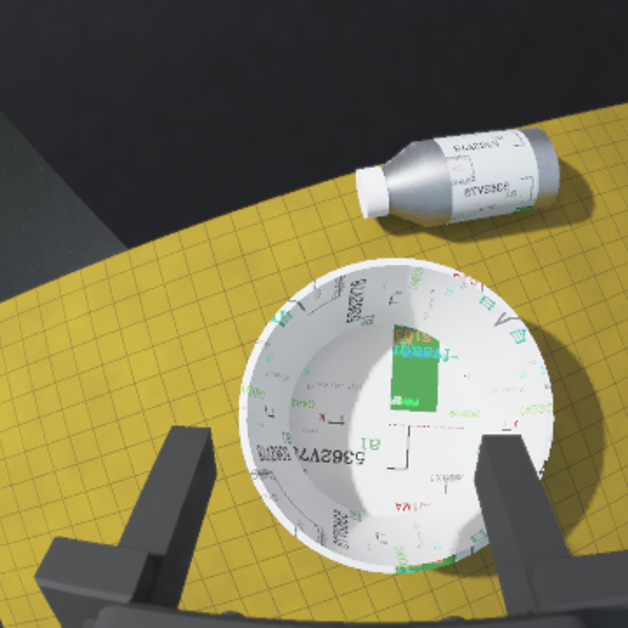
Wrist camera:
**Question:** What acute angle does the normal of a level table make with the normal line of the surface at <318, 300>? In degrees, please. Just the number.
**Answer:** 80

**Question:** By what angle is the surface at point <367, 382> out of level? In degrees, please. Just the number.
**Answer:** 0

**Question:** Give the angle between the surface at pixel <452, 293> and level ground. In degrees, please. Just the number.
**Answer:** 79

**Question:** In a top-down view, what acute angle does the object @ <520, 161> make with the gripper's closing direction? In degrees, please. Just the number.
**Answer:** 14

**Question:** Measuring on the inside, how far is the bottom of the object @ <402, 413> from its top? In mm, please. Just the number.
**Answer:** 66

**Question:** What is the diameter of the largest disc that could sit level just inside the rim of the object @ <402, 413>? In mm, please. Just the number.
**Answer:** 145

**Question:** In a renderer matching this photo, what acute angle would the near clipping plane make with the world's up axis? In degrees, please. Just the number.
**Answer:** 77

